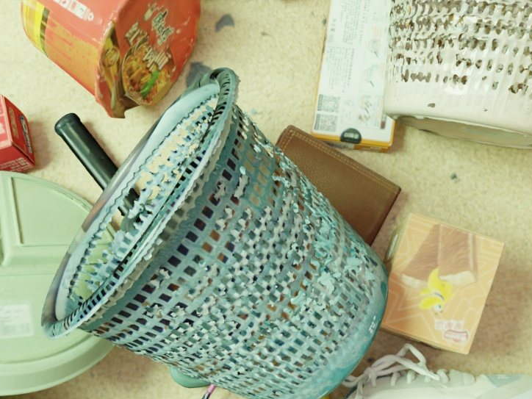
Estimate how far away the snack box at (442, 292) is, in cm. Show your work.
Edges: (452, 225), (415, 340)
Actual span ≈ 10.2 cm
Span in pixels = √((452 - 415)² + (340 - 225)²) = 121 px
Focal length ≈ 670 px
Depth = focal length · actual span / span in pixels = 670 · 10.2 / 121 = 56.5 cm
